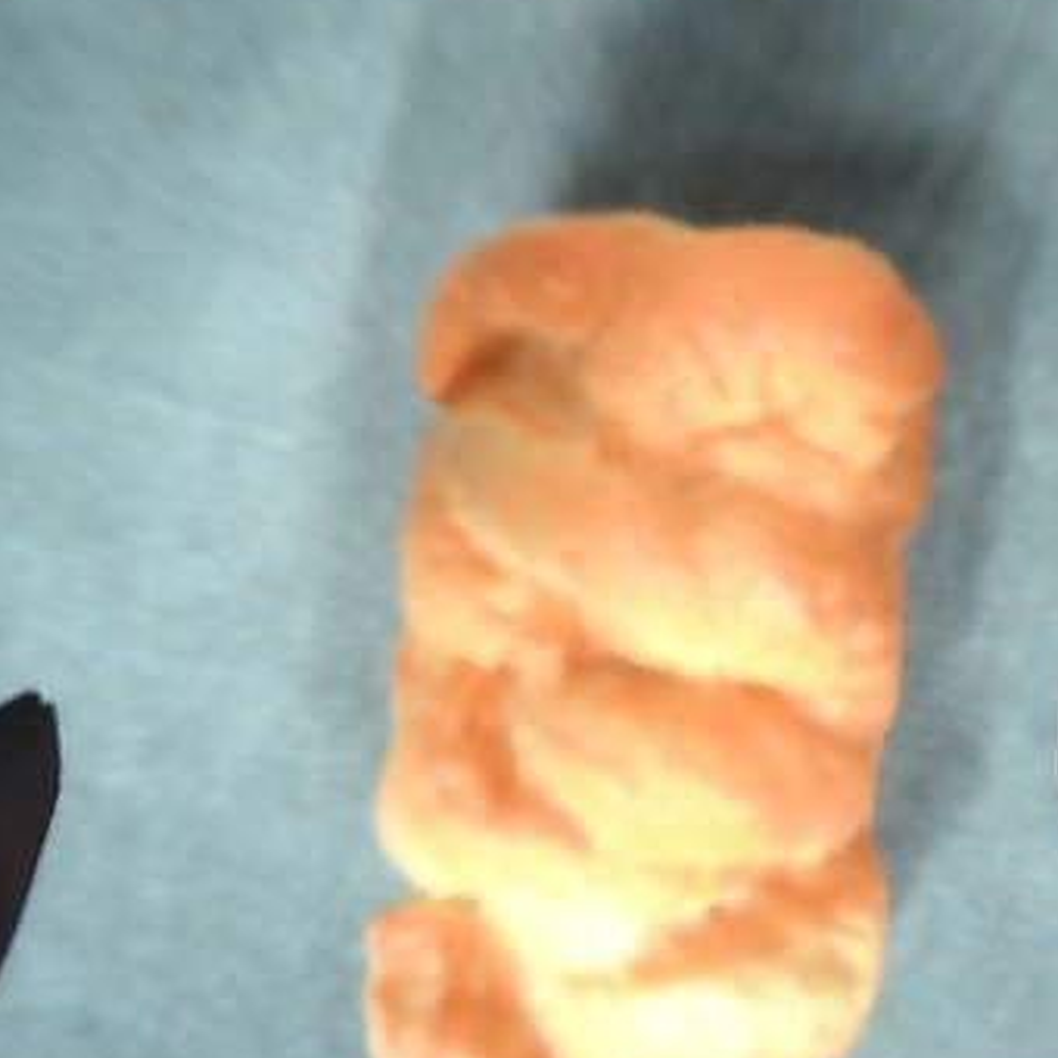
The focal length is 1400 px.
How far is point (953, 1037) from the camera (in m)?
0.179
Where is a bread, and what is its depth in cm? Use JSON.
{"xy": [670, 496], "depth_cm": 13.8}
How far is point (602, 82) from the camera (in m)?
0.167
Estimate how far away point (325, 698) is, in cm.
18.7
